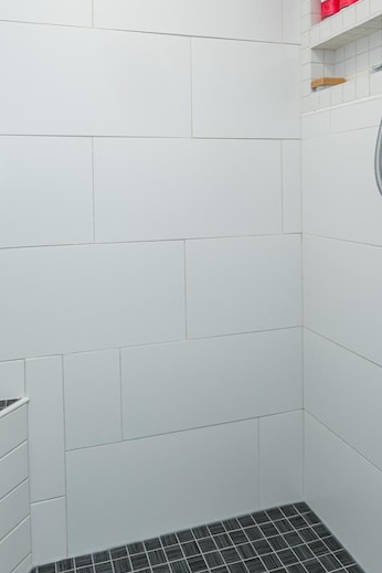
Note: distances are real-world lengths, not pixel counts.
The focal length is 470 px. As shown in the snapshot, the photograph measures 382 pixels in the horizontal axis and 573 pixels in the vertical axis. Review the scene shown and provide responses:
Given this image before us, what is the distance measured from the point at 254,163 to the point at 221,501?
999 mm

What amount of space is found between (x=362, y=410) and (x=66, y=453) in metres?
0.78

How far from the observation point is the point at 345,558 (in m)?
1.45

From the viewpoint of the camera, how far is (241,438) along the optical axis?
1.54 metres

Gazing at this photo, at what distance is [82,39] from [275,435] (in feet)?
4.24

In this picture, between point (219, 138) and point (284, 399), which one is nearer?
point (219, 138)

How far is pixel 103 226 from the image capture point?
1254mm

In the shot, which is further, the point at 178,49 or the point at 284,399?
the point at 284,399

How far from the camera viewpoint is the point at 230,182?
136 centimetres

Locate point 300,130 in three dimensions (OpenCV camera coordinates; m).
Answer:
(0.34, -0.48, 1.42)

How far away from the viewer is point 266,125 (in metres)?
1.37

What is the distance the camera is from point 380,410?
1281 mm

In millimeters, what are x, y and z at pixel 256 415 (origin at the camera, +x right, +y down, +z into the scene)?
(188, 367, 1545)

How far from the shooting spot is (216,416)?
4.89 feet

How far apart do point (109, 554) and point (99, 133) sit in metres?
1.14

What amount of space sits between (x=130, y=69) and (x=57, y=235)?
49 cm

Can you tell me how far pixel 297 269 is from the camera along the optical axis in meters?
1.51

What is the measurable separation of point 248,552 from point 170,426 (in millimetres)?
377

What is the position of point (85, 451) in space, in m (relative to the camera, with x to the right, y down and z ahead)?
(-0.29, 0.43, 1.36)

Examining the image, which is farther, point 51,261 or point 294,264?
point 294,264

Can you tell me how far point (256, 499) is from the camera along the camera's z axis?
1.60 meters
